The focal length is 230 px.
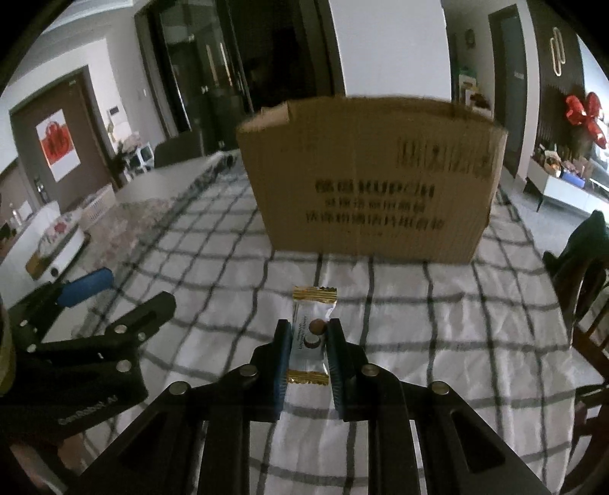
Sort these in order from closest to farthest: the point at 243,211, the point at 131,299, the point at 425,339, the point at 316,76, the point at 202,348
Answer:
the point at 425,339
the point at 202,348
the point at 131,299
the point at 243,211
the point at 316,76

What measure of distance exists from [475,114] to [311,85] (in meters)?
1.456

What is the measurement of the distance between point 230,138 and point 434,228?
6.076 feet

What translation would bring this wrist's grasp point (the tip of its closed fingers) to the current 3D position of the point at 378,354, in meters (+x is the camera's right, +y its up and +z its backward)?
(0.055, -0.037, -0.041)

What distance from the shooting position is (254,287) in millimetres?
244

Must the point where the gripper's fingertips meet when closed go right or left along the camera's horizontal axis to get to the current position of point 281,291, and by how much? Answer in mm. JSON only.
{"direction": "left", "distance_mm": 28}

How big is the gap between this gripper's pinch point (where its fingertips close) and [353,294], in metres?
0.098

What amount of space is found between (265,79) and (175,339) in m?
1.658

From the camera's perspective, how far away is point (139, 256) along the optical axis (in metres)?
0.341

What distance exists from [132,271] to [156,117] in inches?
78.12

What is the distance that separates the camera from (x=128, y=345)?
75 mm

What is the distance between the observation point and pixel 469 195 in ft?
0.514

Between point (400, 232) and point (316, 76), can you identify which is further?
point (316, 76)

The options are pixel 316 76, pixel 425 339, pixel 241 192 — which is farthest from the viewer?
pixel 316 76

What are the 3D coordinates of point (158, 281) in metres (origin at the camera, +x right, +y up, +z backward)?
(-0.211, -0.027, -0.282)

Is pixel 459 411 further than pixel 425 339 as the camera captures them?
No

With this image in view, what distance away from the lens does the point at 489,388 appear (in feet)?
0.401

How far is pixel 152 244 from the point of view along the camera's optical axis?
0.360 m

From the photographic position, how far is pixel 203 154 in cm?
76.7

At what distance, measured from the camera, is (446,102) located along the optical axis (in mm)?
203

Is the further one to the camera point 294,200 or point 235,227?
point 235,227

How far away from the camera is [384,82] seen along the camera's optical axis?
3.036 feet

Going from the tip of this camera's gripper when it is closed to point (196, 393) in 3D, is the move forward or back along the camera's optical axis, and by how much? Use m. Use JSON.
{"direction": "back", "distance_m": 0.071}

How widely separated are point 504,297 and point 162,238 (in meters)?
0.505

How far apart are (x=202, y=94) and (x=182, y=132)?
0.417m

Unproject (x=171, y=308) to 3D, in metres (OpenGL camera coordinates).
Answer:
(-0.081, -0.027, -0.121)

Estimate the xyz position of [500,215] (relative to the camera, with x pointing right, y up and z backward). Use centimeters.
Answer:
(28.6, 7.0, -25.8)
